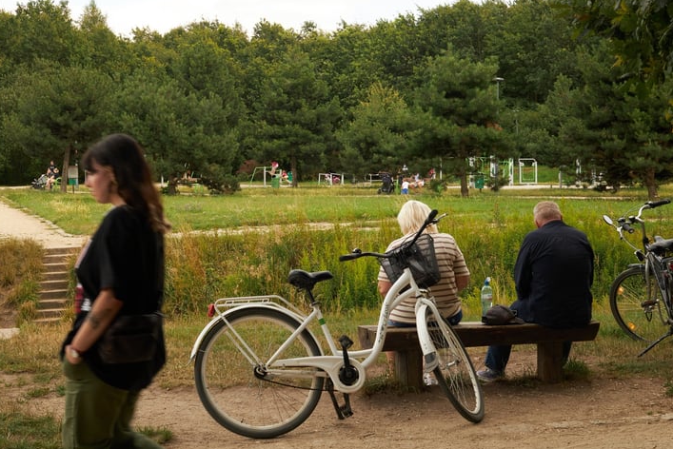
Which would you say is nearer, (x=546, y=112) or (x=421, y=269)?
(x=421, y=269)

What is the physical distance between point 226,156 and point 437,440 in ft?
111

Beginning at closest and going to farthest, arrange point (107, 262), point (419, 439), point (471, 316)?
point (107, 262) < point (419, 439) < point (471, 316)

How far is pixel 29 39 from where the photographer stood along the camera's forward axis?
257 feet

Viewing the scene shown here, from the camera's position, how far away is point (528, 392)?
25.9ft

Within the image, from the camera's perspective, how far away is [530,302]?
8.01 meters

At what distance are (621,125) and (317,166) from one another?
23089 mm

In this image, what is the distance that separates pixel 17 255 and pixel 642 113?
2071 cm

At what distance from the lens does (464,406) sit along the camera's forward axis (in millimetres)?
6892

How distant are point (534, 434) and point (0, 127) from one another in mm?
61759

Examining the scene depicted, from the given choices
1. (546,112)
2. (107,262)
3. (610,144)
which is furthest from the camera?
(546,112)

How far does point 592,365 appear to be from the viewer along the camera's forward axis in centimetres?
886

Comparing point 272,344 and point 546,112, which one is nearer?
point 272,344

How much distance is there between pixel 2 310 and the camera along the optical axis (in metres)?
15.1

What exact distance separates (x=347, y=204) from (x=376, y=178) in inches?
1159

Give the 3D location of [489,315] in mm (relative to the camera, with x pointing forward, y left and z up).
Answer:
(7782, -1175, -697)

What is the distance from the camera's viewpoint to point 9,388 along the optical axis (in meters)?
8.27

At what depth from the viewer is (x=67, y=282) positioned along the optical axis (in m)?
15.6

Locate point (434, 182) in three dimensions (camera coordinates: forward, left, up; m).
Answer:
(37.22, -3.60, 1.55)

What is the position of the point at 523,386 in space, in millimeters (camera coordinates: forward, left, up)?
(8088, -1486, -1293)

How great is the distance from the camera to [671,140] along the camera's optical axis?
31.2m

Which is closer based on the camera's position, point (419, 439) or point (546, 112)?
point (419, 439)

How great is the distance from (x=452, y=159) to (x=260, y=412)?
30.4m
